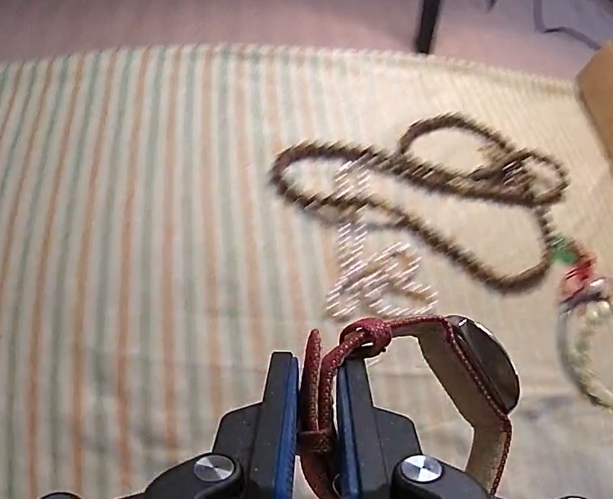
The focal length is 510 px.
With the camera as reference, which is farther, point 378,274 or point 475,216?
point 475,216

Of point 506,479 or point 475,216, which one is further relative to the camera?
point 475,216

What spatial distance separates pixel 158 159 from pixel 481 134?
210 mm

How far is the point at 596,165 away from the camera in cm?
34.4

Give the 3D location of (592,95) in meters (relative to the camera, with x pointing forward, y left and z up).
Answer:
(0.367, -0.244, 0.130)

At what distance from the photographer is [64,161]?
0.753 ft

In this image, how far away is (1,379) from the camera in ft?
0.566

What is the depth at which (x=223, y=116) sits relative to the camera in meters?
0.272

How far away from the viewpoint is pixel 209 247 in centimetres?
22.8

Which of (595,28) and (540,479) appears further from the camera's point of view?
(595,28)

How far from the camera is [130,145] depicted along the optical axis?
0.245 meters

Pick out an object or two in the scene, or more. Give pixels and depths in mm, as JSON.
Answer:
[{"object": "watch", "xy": [474, 381], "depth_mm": 120}]

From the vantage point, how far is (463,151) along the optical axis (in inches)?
12.15

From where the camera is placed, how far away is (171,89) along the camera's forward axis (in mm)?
271

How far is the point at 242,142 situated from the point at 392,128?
0.314 ft

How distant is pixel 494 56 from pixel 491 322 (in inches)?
10.25

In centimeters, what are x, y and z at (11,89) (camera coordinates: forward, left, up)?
(24.1, 16.8, 9.0)

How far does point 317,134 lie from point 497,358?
190 mm
